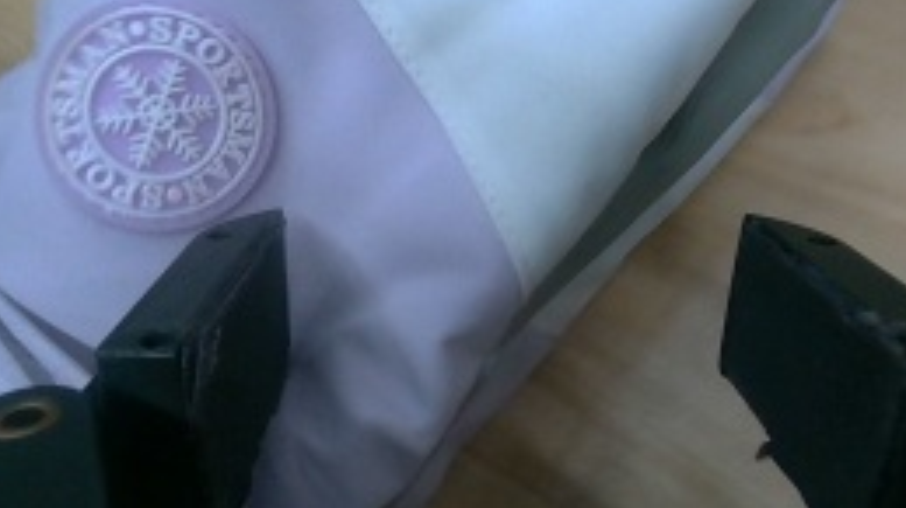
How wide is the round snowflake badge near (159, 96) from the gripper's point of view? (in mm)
26
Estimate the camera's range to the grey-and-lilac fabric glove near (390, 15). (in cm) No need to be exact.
10
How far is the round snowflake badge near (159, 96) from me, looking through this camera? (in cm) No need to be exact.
9
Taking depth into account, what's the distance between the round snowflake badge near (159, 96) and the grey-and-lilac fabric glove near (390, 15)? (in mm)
30
